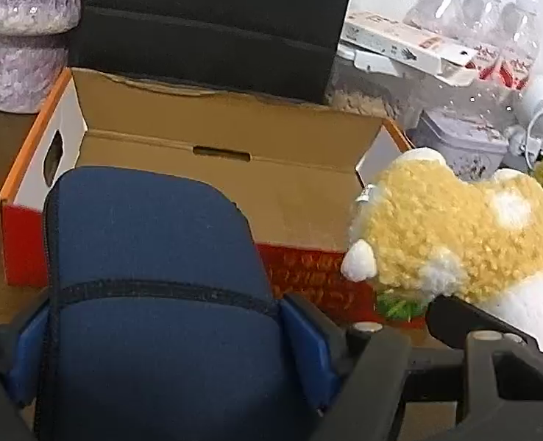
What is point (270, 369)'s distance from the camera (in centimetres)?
12.4

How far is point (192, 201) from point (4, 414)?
0.321 ft

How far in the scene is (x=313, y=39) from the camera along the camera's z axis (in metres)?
0.518

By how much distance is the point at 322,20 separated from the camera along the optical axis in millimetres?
506

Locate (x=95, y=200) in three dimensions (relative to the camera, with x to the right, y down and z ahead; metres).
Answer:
(-0.048, -0.005, 0.146)

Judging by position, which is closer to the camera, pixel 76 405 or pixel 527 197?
pixel 76 405

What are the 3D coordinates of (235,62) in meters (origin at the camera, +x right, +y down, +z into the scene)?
(-0.034, -0.154, 0.525)

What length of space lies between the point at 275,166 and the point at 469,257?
0.373 meters

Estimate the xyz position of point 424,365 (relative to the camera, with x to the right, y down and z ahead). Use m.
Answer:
(0.031, 0.029, 0.103)

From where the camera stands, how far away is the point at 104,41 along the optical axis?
1.619 ft

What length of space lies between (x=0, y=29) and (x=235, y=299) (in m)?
0.444

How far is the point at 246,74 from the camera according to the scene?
534 millimetres

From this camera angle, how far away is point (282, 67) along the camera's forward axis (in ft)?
1.748

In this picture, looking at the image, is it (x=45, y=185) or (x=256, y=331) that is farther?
(x=45, y=185)

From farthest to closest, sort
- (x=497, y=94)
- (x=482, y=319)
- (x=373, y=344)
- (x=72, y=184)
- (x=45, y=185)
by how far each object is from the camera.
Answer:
(x=497, y=94)
(x=45, y=185)
(x=482, y=319)
(x=72, y=184)
(x=373, y=344)

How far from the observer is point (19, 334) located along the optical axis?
10.4cm

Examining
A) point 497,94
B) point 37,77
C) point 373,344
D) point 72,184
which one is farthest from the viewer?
point 497,94

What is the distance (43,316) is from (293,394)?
61 millimetres

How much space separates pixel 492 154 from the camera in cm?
61.5

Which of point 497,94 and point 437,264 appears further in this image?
point 497,94

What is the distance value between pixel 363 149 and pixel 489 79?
0.735 feet

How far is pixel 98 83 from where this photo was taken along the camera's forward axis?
486 millimetres

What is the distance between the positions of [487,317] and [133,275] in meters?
0.134
